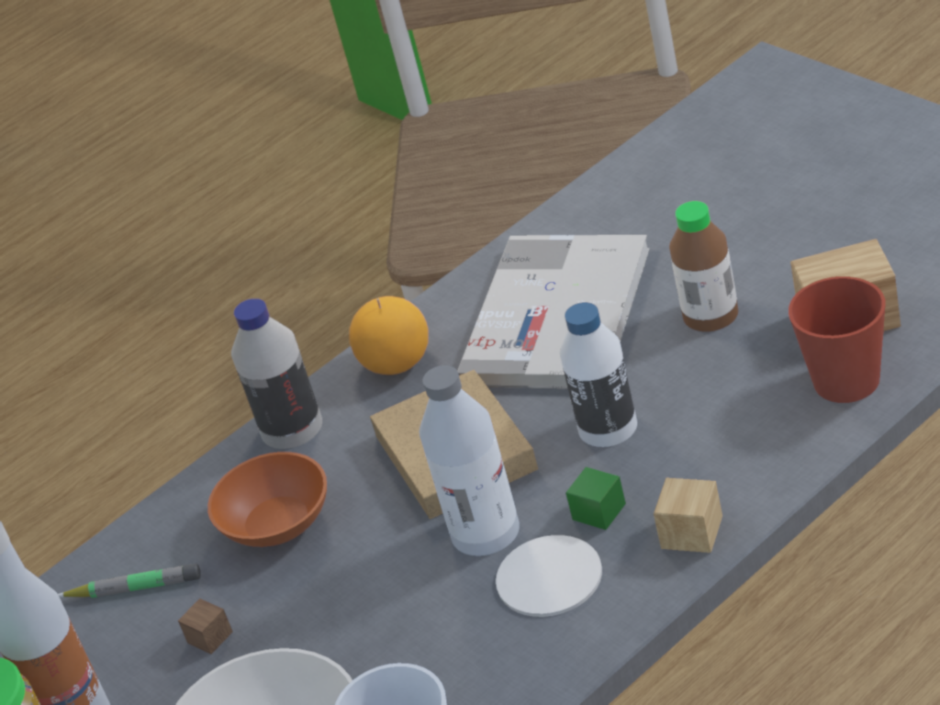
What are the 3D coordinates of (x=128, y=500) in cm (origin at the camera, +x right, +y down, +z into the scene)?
(-54.4, 23.6, 348.5)

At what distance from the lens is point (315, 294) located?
379.9 centimetres

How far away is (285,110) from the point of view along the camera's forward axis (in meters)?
4.28

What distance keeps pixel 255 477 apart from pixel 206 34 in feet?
8.90

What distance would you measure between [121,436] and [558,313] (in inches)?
65.69

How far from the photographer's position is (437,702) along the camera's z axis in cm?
167.5

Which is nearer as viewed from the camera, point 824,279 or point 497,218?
point 824,279

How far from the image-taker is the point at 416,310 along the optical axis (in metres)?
2.08

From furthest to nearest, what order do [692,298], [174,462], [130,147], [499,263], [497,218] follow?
1. [130,147]
2. [174,462]
3. [497,218]
4. [499,263]
5. [692,298]

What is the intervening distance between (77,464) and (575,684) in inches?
77.46

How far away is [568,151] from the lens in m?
3.15

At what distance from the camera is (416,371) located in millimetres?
2097

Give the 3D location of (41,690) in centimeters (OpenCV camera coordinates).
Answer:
(-34.5, 27.3, 176.4)

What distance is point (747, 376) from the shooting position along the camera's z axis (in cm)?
199.0

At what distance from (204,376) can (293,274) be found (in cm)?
28.2

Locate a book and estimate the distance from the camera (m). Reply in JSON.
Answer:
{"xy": [541, 300], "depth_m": 2.110}

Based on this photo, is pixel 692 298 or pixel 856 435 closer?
pixel 856 435

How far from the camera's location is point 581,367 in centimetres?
190.2

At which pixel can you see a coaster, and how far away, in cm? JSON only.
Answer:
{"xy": [549, 576], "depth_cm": 184.5}
